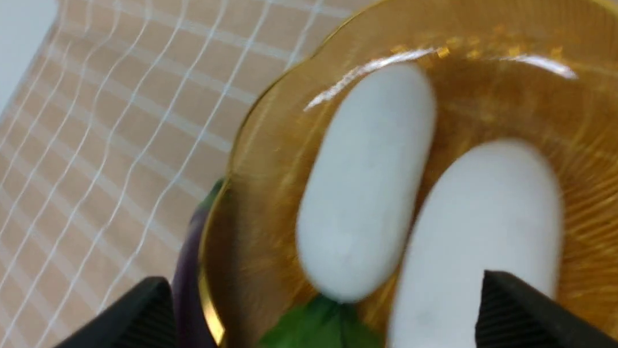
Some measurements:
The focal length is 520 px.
- For point column 175, row 285 and point column 544, row 328, which is farther from the camera?
Options: point column 544, row 328 | point column 175, row 285
- point column 175, row 285
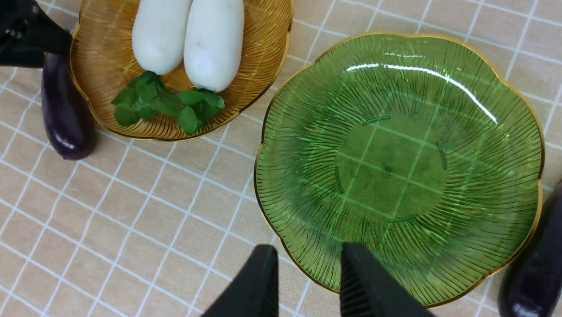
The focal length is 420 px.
- For point column 504, row 273 and point column 211, row 95, which is farther from the camera?
Options: point column 211, row 95 | point column 504, row 273
- point column 211, row 95
